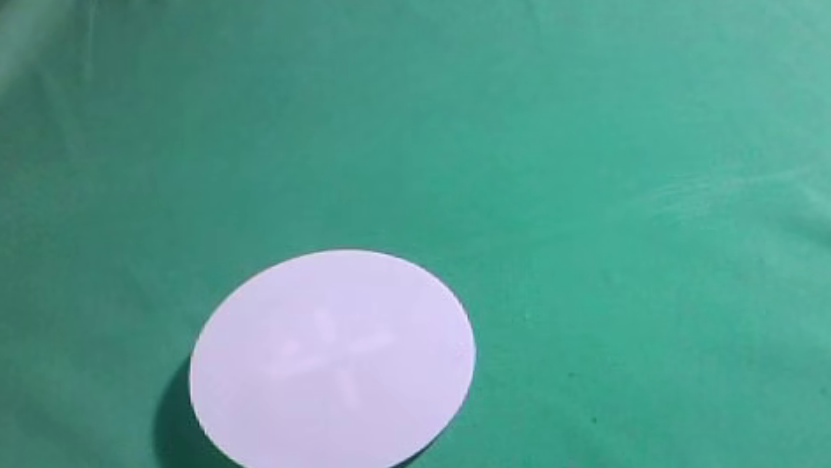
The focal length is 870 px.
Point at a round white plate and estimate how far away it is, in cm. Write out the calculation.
Pixel: (334, 364)
Edge pixels: (191, 367), (473, 367)
Span in pixels = 473 - 191 = 282 px
Real span: about 11.9 cm
Depth = focal length * real span / span in pixels = 870 * 11.9 / 282 = 36.7 cm
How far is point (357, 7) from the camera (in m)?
0.55
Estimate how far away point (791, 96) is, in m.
0.45
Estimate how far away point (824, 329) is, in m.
0.36
